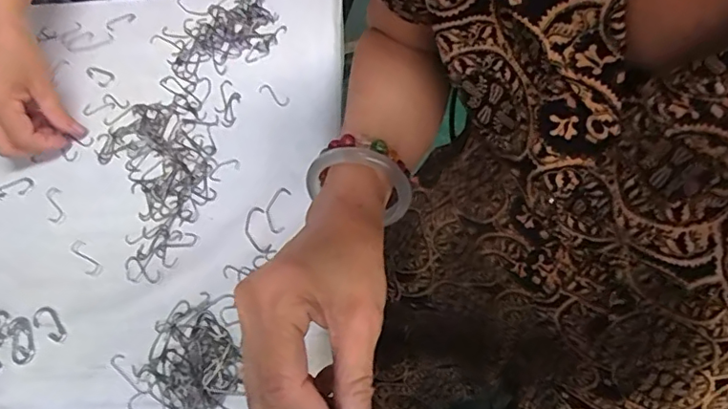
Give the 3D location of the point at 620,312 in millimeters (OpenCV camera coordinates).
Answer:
(175, 73, 375)

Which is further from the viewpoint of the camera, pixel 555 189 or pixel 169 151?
pixel 169 151

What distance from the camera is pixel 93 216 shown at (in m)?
0.49

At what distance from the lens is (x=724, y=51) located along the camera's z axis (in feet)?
0.63

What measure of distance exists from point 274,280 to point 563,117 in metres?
0.18

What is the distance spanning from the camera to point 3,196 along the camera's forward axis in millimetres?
516

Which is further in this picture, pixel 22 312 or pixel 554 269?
pixel 22 312

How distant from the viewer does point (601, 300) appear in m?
0.38

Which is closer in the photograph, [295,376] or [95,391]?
[295,376]

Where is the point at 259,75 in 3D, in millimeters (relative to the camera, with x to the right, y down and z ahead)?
(-106, -131, 555)

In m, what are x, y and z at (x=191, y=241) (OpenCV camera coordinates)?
(-0.150, 0.032, 0.478)

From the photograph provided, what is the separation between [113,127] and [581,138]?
43.8 centimetres

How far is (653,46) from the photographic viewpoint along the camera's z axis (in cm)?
24.1

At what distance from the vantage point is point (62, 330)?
449 millimetres

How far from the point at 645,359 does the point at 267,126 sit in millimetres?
372

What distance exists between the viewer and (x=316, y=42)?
571 mm

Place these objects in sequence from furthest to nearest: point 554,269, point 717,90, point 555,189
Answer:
1. point 554,269
2. point 555,189
3. point 717,90

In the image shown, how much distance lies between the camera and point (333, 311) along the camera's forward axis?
0.25 metres

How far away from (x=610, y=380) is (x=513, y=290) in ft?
0.32

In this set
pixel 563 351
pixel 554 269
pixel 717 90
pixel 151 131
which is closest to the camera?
pixel 717 90

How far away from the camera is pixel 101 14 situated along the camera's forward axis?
2.027 feet

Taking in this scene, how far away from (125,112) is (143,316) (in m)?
0.22

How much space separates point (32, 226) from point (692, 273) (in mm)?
513
